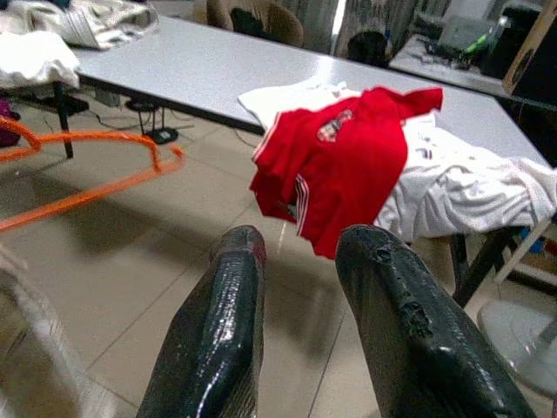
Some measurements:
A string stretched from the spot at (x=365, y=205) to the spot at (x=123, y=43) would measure 26.6 inches.
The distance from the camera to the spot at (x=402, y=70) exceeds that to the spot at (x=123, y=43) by 10.9 inches.
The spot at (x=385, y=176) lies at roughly 19.7 inches from the camera.
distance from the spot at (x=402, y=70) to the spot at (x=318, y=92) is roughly 20.7 inches
